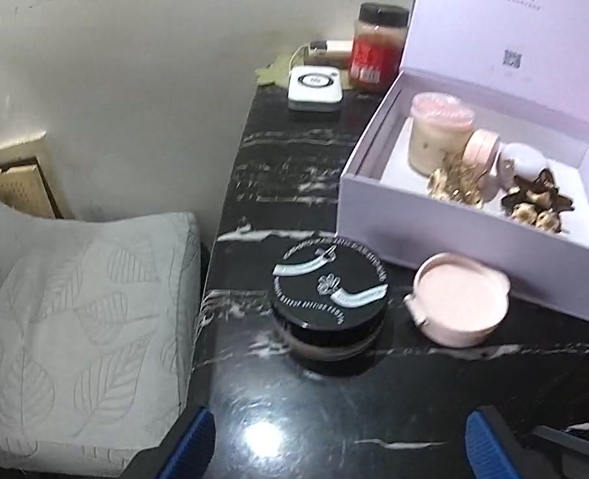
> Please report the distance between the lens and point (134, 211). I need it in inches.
31.0
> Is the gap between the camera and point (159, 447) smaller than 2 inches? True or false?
false
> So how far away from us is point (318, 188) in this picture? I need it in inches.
12.8
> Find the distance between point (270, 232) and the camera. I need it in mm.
288
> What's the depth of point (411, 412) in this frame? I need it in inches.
7.4
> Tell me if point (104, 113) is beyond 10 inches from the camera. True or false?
true
